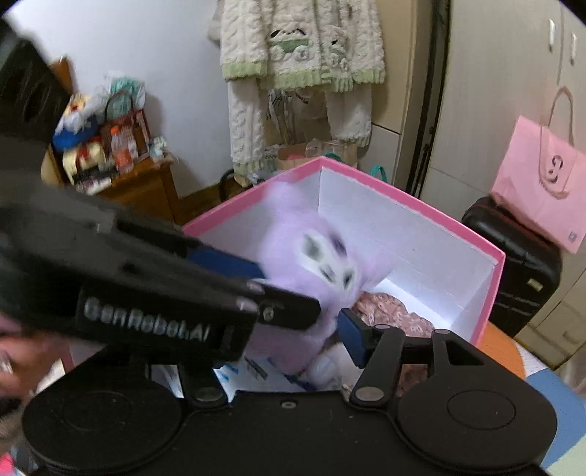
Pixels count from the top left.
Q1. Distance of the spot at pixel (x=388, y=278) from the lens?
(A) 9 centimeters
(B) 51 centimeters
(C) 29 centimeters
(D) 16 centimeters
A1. C

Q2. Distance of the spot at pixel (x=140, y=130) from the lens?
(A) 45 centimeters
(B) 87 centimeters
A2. B

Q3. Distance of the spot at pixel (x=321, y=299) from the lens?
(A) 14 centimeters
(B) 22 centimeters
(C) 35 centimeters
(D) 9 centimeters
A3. A

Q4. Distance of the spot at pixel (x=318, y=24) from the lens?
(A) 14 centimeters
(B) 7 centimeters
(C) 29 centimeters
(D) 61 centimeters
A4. D

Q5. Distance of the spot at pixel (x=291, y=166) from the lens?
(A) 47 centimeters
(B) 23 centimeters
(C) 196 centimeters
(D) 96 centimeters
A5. D

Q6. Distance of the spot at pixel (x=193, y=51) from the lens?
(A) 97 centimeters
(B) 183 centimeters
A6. A

